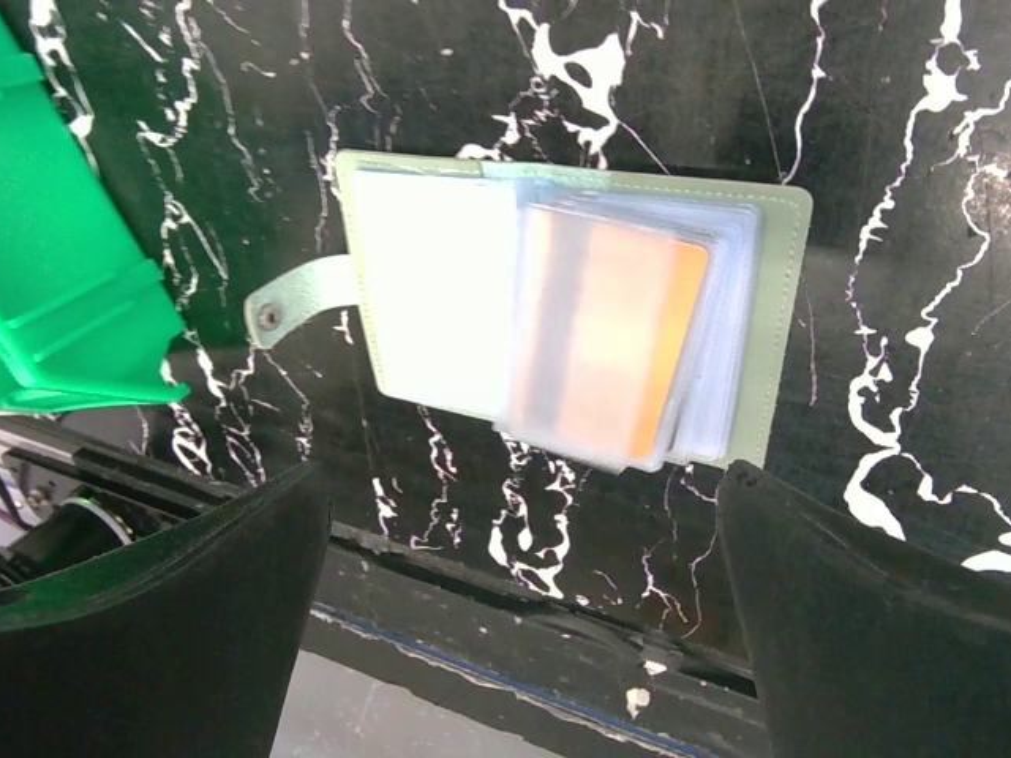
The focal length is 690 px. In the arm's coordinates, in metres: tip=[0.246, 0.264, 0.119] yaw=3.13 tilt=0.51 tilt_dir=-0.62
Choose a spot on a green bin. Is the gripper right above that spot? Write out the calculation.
Green bin: pixel (19, 316)
Going straight down, the gripper lands at: (621, 295)
Gap right in the image ≈ -0.217 m
Gap up in the image ≈ -0.025 m
Image right, in the arm's axes = (cos(yaw), sin(yaw)) = (cos(3.13), sin(3.13)) = (-1.000, 0.012)
Image up, in the arm's axes = (-sin(yaw), cos(yaw)) = (-0.012, -1.000)
Move = gap right × image right + gap up × image up = -0.217 × (-1.000, 0.012) + (-0.025) × (-0.012, -1.000) = (0.217, 0.022) m
New position = tip + move = (0.246, 0.264) + (0.217, 0.022) = (0.463, 0.286) m
Length of the move = √(0.217² + 0.022²) = 0.218 m
Lined up (within 0.02 m)? 0.218 ≥ 0.02, so no
